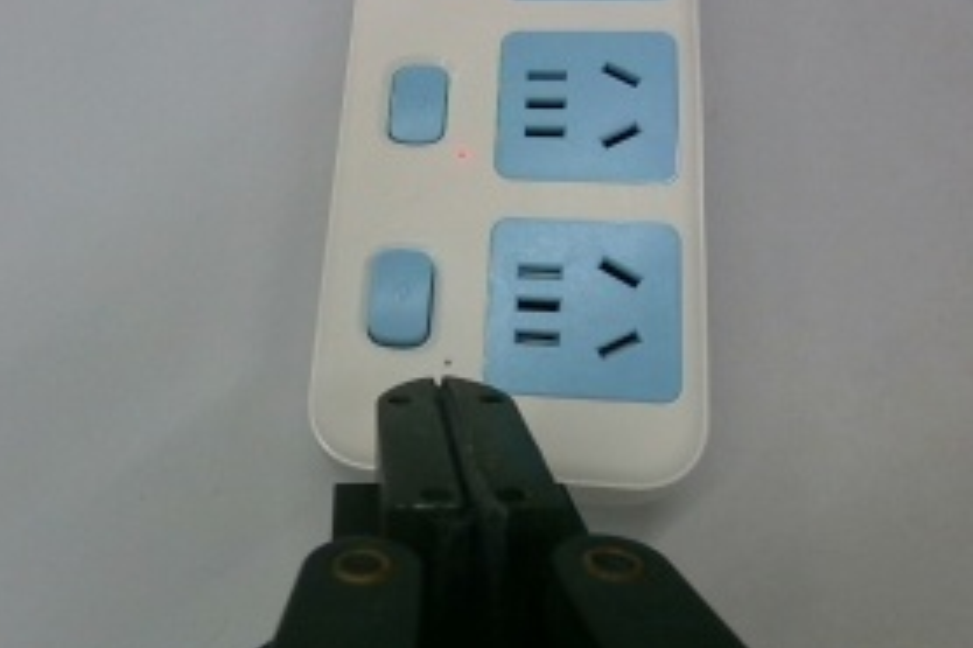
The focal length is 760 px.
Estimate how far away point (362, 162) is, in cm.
15.2
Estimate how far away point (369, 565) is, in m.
0.074
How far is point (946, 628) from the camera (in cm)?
14.5
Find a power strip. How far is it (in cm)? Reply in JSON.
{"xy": [516, 267], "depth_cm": 14.2}
